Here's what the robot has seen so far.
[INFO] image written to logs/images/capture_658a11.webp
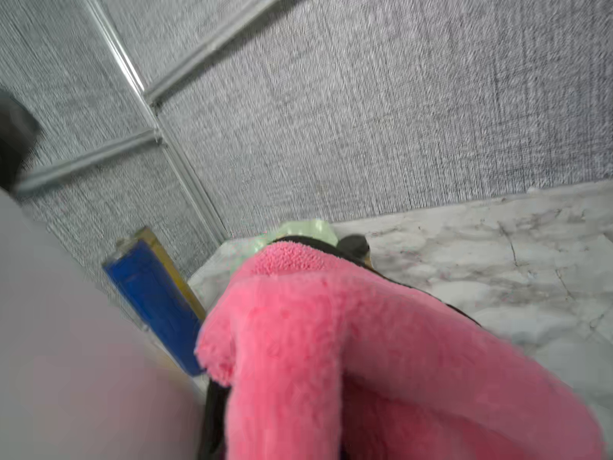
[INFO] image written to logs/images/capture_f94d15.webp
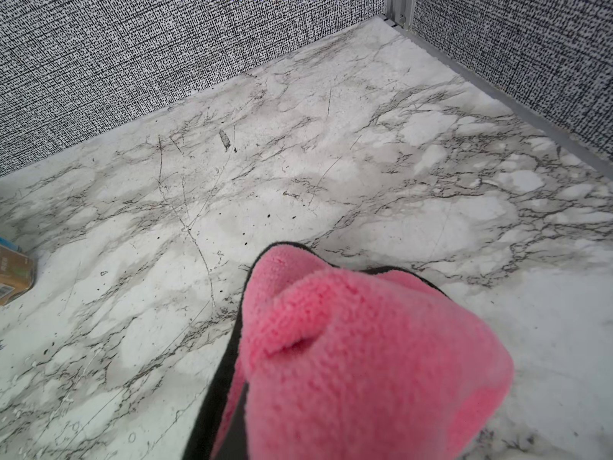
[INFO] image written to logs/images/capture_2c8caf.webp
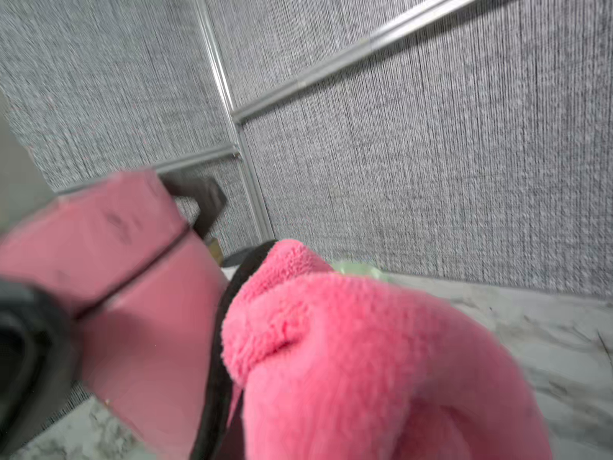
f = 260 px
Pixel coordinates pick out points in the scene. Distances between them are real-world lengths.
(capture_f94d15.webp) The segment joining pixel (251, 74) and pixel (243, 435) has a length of 0.472 metres.
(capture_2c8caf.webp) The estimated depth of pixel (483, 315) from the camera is 0.464 metres.
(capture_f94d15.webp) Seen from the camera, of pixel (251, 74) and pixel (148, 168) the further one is pixel (251, 74).
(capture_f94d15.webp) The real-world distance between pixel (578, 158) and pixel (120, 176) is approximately 0.506 metres.
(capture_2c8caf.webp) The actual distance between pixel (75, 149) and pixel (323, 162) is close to 0.583 metres.
